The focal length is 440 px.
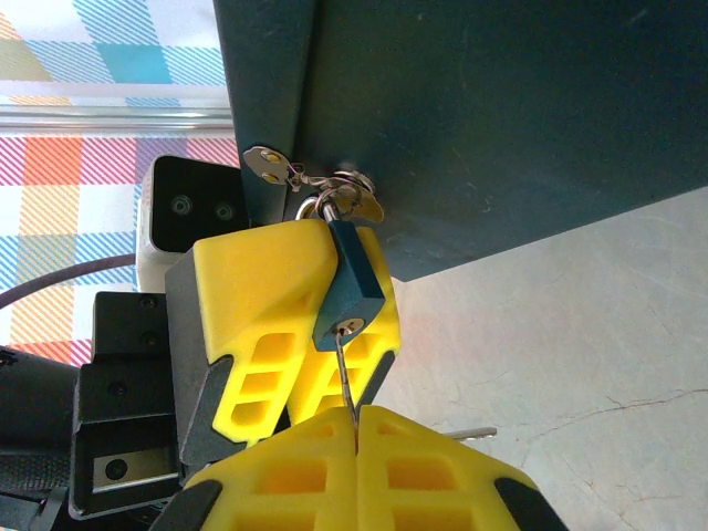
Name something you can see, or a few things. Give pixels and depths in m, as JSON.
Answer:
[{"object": "padlock", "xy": [354, 282], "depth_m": 0.098}, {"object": "keyhole", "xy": [351, 328], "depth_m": 0.105}, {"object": "hasp", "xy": [315, 183], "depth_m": 0.116}]

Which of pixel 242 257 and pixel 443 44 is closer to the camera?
pixel 443 44

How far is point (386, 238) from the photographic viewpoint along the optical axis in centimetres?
15.3

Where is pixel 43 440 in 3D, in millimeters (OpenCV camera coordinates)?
(-125, 71, 177)

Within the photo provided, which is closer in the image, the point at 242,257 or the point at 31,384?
the point at 242,257

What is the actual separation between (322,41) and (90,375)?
0.400ft

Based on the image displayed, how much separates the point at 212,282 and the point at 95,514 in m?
0.081

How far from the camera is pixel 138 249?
0.564 ft

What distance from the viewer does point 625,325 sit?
14.7 cm

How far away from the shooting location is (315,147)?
0.101 meters

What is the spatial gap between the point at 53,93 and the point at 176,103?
7.34 inches

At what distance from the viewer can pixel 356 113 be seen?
84 millimetres

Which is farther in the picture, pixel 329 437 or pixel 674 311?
pixel 674 311

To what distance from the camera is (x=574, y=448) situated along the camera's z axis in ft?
0.571

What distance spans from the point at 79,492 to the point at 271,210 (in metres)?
0.102

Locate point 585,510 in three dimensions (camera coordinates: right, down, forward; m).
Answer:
(0.093, 0.096, 0.169)

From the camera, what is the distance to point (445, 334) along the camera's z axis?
299 mm

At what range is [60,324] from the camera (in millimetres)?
672
